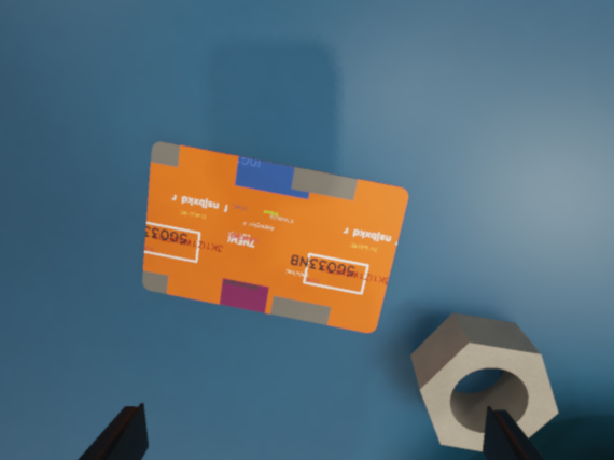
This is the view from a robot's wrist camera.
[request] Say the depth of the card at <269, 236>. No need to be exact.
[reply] 14 centimeters
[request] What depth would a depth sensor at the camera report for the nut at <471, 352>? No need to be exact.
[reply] 13 centimeters
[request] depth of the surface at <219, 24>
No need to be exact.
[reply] 13 centimeters
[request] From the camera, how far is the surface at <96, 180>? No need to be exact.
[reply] 15 centimeters
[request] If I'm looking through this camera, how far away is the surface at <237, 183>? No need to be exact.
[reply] 14 centimeters
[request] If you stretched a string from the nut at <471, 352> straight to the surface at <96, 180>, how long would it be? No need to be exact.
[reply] 14 centimeters
